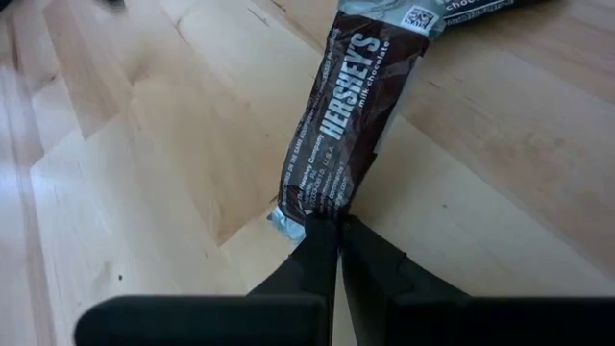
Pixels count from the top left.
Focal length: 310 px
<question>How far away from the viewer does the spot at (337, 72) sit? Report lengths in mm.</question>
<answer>88mm or so.</answer>
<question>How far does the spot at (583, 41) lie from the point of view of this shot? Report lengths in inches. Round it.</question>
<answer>About 4in from the camera.</answer>
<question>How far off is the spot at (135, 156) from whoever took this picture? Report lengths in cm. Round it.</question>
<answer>That's 16cm.</answer>
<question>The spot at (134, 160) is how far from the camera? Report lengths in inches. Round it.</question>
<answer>It's 6in away.</answer>
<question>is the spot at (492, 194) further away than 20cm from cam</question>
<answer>No</answer>
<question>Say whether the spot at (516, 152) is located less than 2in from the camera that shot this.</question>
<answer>No</answer>
